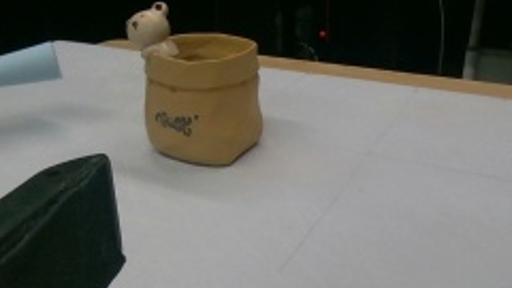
Q: To grasp the small tan sack-shaped ceramic pot, what opening width is needed? (in millimeters)
A: 76
Q: Work out how far the small tan sack-shaped ceramic pot is from the camera's viewpoint. (in millimeters)
A: 297
